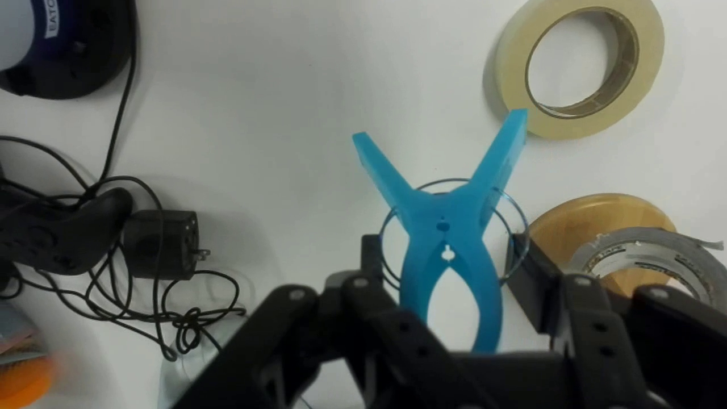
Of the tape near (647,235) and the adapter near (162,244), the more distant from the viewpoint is the adapter.
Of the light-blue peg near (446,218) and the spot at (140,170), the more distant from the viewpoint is the spot at (140,170).
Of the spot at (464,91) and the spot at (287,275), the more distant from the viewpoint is the spot at (287,275).
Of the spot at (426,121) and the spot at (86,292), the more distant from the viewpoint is the spot at (86,292).
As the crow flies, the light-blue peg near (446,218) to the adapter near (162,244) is 296 millimetres.
